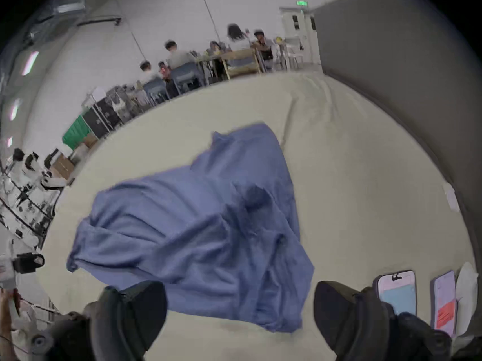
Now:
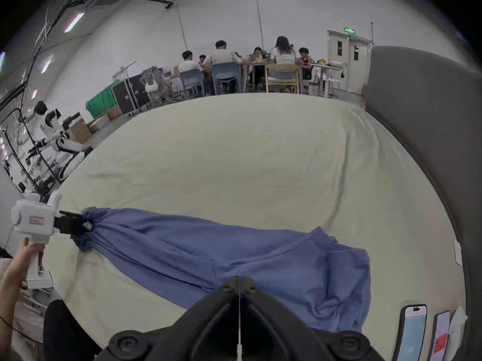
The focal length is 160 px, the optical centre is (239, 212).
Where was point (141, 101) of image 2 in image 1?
[113, 122]
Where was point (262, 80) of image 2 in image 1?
[224, 72]
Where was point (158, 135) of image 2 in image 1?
[122, 152]
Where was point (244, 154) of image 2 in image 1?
[188, 148]
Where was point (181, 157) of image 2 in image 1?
[138, 167]
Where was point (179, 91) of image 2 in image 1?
[148, 103]
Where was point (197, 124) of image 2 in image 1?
[153, 133]
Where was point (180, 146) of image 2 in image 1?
[139, 157]
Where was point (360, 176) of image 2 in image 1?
[305, 135]
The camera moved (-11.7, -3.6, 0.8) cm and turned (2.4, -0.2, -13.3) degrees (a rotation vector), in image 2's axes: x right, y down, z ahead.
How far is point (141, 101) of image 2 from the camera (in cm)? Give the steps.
Match in image 1: (113, 122)
Lens distortion: too large to triangulate
Depth ≈ 372.4 cm
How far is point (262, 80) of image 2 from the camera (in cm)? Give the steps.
Match in image 1: (224, 72)
Lens distortion: too large to triangulate
Depth ≈ 325.4 cm
